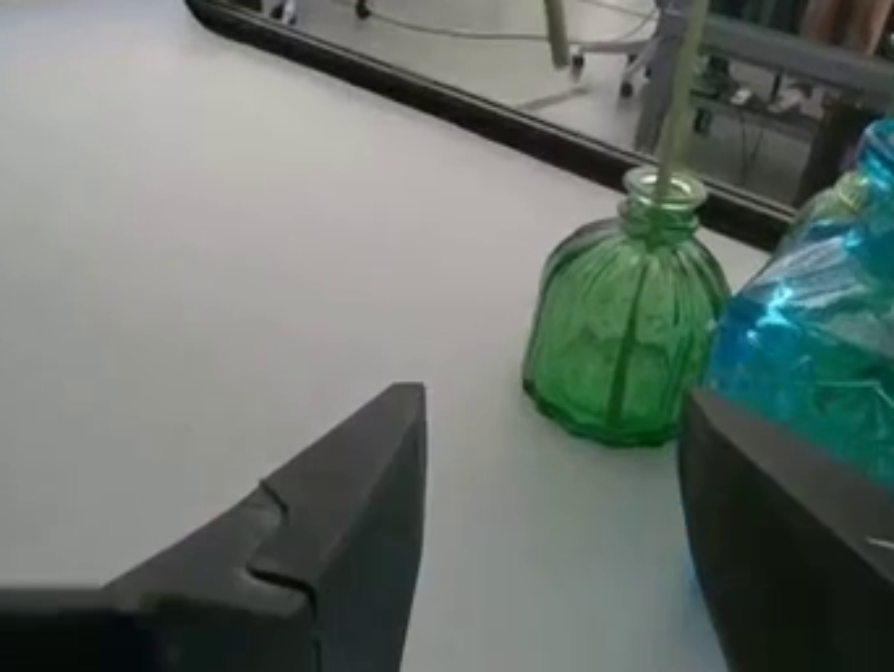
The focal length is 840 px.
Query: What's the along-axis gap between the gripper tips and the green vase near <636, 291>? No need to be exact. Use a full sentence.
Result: The gripper's remaining advance to be level with the green vase near <636, 291> is 14 centimetres.
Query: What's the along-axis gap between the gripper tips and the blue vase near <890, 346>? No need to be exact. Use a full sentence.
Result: The gripper's remaining advance to be level with the blue vase near <890, 346> is 6 centimetres.
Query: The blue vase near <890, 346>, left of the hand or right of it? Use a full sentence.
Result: With the gripper as reference, the blue vase near <890, 346> sits to the right.
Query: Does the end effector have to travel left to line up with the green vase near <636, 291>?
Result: no
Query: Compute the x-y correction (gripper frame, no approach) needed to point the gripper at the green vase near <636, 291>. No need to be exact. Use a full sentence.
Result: Move the gripper 4 centimetres to the right and 4 centimetres down.
